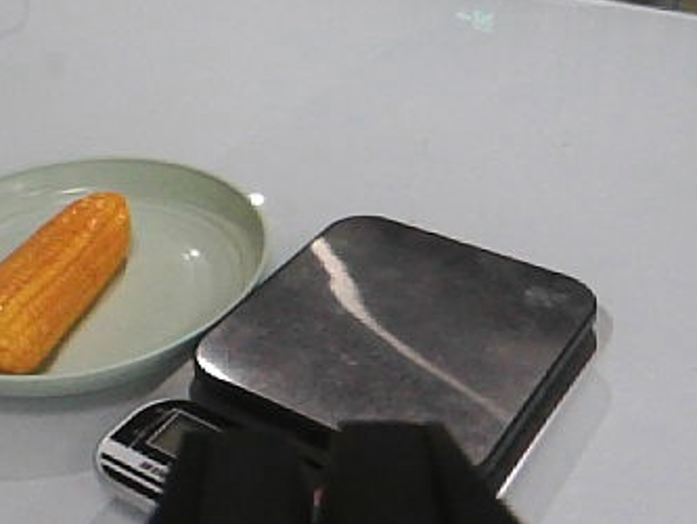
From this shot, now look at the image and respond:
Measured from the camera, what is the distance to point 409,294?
46.5 centimetres

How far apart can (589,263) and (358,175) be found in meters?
0.155

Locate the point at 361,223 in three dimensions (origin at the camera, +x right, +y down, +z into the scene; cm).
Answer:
(0.6, -1.9, 51.3)

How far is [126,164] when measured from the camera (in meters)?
0.592

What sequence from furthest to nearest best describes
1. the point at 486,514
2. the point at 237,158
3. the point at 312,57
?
the point at 312,57, the point at 237,158, the point at 486,514

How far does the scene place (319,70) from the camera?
2.516ft

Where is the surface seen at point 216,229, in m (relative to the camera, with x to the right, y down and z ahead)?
(-0.073, -0.018, 0.563)

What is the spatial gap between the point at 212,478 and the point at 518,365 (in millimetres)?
336

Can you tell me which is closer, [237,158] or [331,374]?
[331,374]

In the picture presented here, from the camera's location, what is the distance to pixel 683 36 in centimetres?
80.5

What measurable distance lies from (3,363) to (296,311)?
0.129 metres

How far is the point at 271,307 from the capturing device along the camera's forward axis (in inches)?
17.97

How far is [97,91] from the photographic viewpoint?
74.7 centimetres

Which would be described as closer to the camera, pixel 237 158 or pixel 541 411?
pixel 541 411

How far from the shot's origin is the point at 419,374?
16.49 inches

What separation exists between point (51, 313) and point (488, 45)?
45.8cm

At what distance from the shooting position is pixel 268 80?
754 mm

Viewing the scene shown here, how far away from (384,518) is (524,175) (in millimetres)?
555

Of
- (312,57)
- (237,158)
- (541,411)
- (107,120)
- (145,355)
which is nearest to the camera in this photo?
(541,411)

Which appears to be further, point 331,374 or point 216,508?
point 331,374

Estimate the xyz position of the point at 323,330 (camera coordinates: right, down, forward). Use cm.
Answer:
(-1.1, 2.9, 44.4)

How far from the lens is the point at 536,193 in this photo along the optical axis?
2.010ft

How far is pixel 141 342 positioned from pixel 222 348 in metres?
0.068
